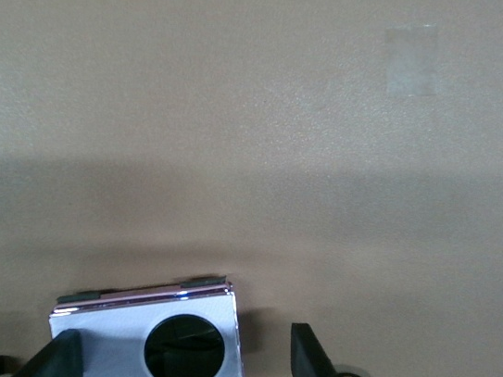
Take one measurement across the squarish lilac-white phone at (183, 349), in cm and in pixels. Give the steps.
Real size: about 6.3 cm
Edges: (83, 360), (239, 344)
Size in the image = sqrt((239 - 83)^2 + (360 - 344)^2) = 157 px
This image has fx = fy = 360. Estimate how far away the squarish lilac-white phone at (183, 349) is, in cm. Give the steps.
Distance from the camera = focal length * real size / size in the image = 360 * 6.3 / 157 = 14.4 cm
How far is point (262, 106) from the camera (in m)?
0.152
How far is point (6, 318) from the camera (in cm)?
15.2
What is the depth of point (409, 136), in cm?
15.9
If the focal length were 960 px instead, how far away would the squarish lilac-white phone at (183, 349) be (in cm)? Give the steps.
Distance from the camera = focal length * real size / size in the image = 960 * 6.3 / 157 = 38.5 cm
